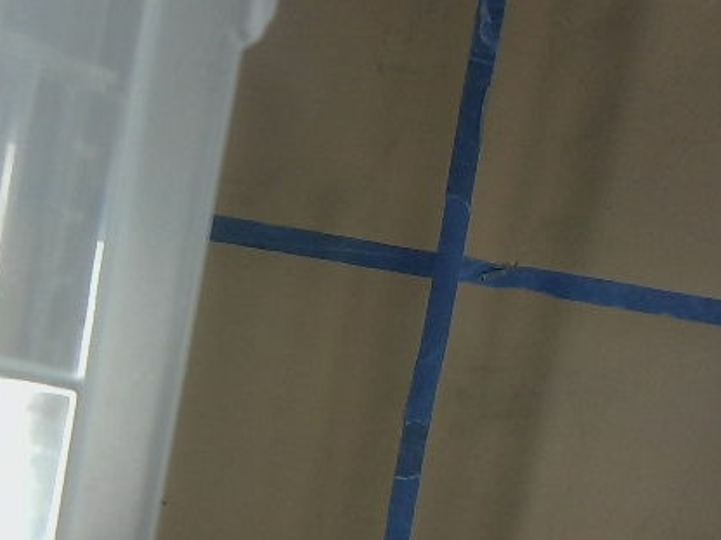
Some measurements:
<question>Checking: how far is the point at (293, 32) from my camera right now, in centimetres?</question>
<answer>30</answer>
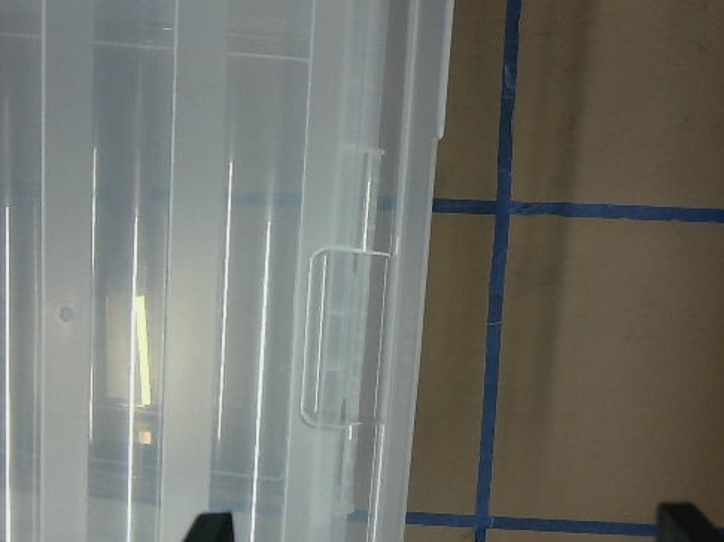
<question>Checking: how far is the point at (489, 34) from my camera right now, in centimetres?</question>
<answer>47</answer>
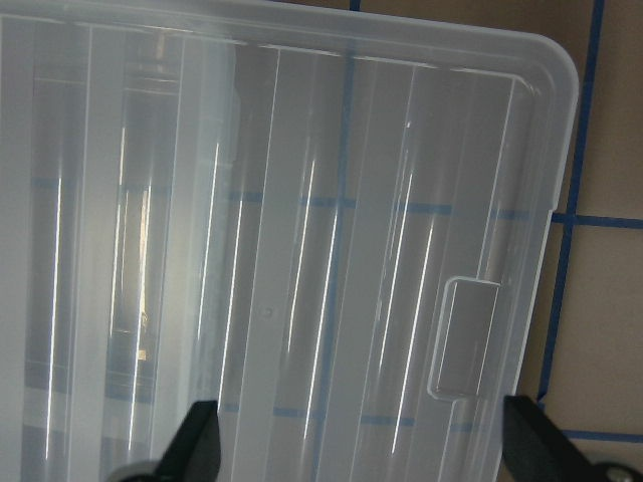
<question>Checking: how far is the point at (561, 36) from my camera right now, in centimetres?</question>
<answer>45</answer>
